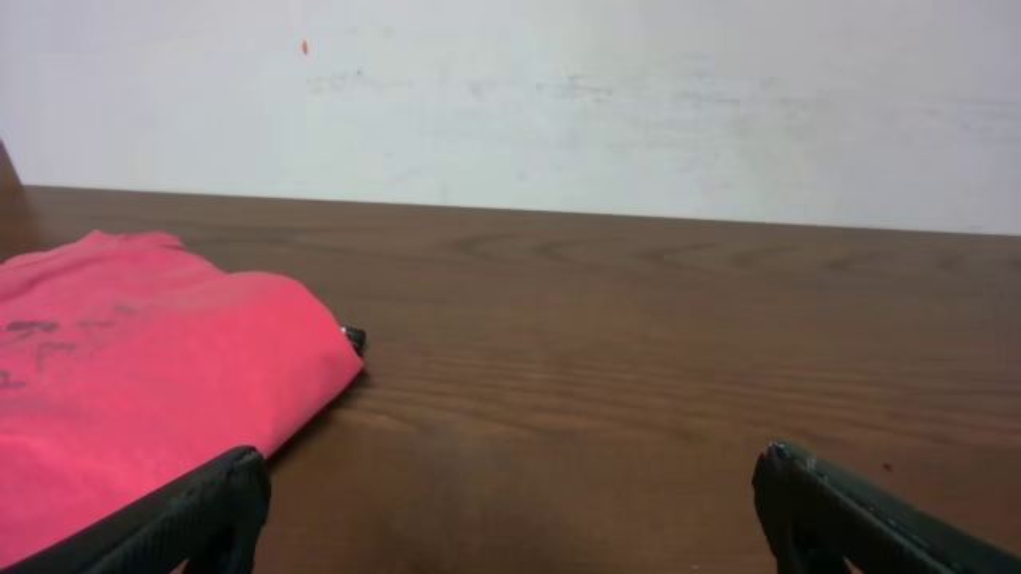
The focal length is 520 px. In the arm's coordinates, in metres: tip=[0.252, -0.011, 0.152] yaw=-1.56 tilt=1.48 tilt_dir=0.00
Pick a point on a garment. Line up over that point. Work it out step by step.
Garment: at (176, 359)
Spot straight below the gripper: below the picture
Gap right in the picture ≈ -0.164 m
Gap up in the picture ≈ 0.140 m
Picture right, in the arm's axes = (cos(yaw), sin(yaw)) = (cos(-1.56), sin(-1.56)) = (0.011, -1.000)
Picture up, in the arm's axes = (-sin(yaw), cos(yaw)) = (1.000, 0.011)
Move = gap right · picture right + gap up · picture up = -0.164 · (0.011, -1.000) + 0.140 · (1.000, 0.011) = (0.138, 0.166) m
Goal = tip + move = (0.252, -0.011) + (0.138, 0.166) = (0.390, 0.155) m
Length of the move = √(0.138² + 0.166²) = 0.216 m
Lined up already (within 0.02 m)? 0.216 ≥ 0.02, so no
